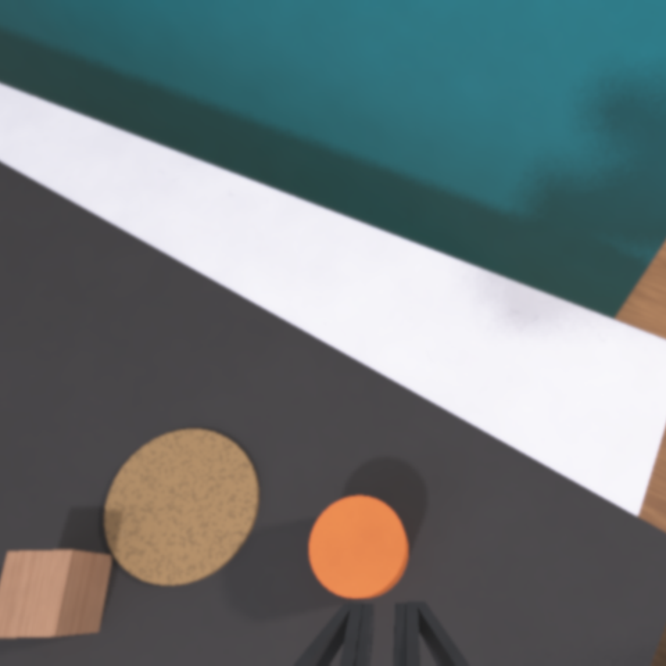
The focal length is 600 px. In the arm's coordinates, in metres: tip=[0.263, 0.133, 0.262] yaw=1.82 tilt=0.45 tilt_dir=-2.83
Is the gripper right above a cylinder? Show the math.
Cylinder: pixel (358, 548)
Going straight down, the gripper lands at: (411, 605)
Error right in the image ≈ -0.024 m
Error up in the image ≈ 0.026 m
Image right, in the arm's axes = (cos(yaw), sin(yaw)) = (cos(1.82), sin(1.82)) = (-0.247, 0.969)
Image up, in the arm's axes = (-sin(yaw), cos(yaw)) = (-0.969, -0.247)
Move = error right × image right + error up × image up = -0.024 × (-0.247, 0.969) + 0.026 × (-0.969, -0.247) = (-0.019, -0.030) m
Target = tip + move = (0.263, 0.133) + (-0.019, -0.030) = (0.244, 0.103) m
Distance to move = √((-0.019)² + (-0.030)²) = 0.036 m
Lined up (within 0.02 m)? 0.036 ≥ 0.02, so no
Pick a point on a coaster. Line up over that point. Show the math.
Coaster: pixel (182, 507)
Going straight down, the gripper lands at: (411, 605)
Error right in the image ≈ -0.129 m
Error up in the image ≈ 0.053 m
Image right, in the arm's axes = (cos(yaw), sin(yaw)) = (cos(1.82), sin(1.82)) = (-0.247, 0.969)
Image up, in the arm's axes = (-sin(yaw), cos(yaw)) = (-0.969, -0.247)
Move = error right × image right + error up × image up = -0.129 × (-0.247, 0.969) + 0.053 × (-0.969, -0.247) = (-0.019, -0.138) m
Target = tip + move = (0.263, 0.133) + (-0.019, -0.138) = (0.244, -0.005) m
Distance to move = √((-0.019)² + (-0.138)²) = 0.139 m
Lined up before the move (within 0.02 m)? 0.139 ≥ 0.02, so no
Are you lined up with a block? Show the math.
Block: pixel (50, 594)
Going straight down, the gripper lands at: (411, 605)
Error right in the image ≈ -0.172 m
Error up in the image ≈ 0.009 m
Image right, in the arm's axes = (cos(yaw), sin(yaw)) = (cos(1.82), sin(1.82)) = (-0.247, 0.969)
Image up, in the arm's axes = (-sin(yaw), cos(yaw)) = (-0.969, -0.247)
Move = error right × image right + error up × image up = -0.172 × (-0.247, 0.969) + 0.009 × (-0.969, -0.247) = (0.034, -0.169) m
Target = tip + move = (0.263, 0.133) + (0.034, -0.169) = (0.297, -0.036) m
Distance to move = √(0.034² + (-0.169)²) = 0.172 m
Lined up (within 0.02 m)? 0.172 ≥ 0.02, so no
